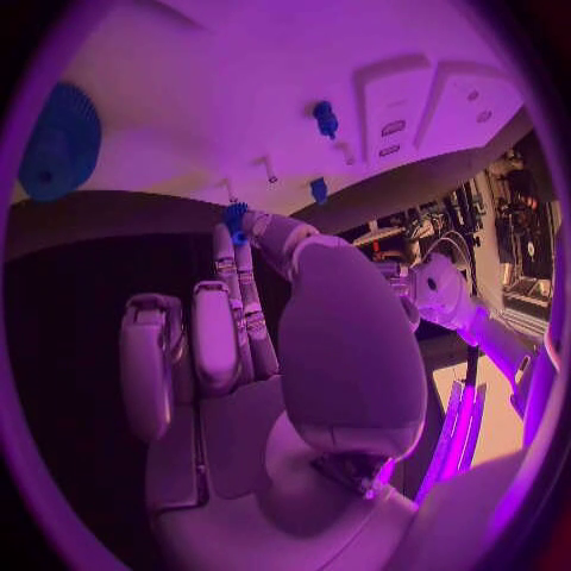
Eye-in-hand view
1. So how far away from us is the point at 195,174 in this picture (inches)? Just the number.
4
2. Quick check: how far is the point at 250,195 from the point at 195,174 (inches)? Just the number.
3
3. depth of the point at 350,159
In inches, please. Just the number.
5
